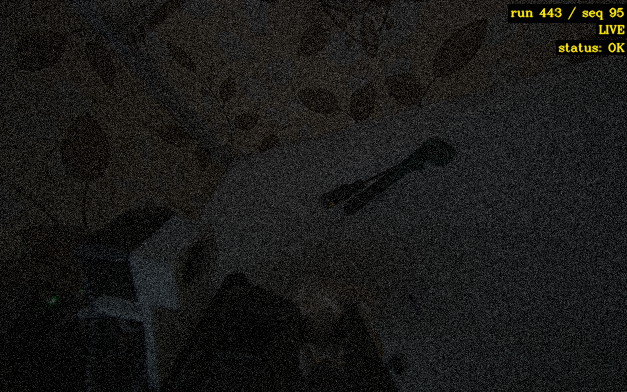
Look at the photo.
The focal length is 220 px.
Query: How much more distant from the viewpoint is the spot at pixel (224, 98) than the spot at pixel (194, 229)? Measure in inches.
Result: 21.8 inches
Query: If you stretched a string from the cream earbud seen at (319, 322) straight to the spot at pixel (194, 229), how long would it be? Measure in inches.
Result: 2.9 inches
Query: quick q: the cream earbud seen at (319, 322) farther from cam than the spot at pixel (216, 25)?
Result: No
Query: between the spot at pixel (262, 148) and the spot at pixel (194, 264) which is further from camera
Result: The spot at pixel (262, 148)
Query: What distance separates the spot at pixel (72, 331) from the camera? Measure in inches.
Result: 5.1 inches
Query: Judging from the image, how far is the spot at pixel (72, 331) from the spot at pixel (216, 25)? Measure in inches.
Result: 23.5 inches
